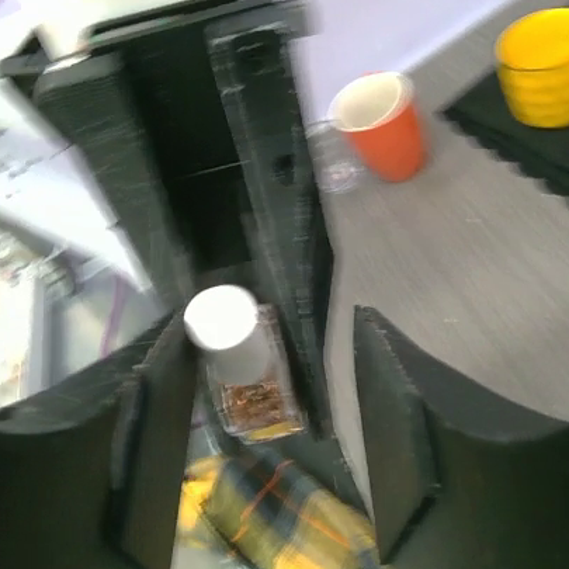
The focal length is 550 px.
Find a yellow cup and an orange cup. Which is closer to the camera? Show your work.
Yellow cup: at (555, 66), depth ≈ 49.8 cm
Orange cup: at (374, 110), depth ≈ 59.7 cm
Comparison: 49.8 < 59.7
Closer: yellow cup
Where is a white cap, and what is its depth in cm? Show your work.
Position in the image: (224, 328)
Opposite edges: (198, 346), (261, 326)
Apparent size = √((261 − 198)² + (346 − 326)²) = 66 px
True size ≈ 1.5 cm
Distance from the camera = focal length × true size / apparent size = 550 × 1.5 / 66 = 12.5 cm
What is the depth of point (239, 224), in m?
0.204
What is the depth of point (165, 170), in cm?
18.3
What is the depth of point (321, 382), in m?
0.166
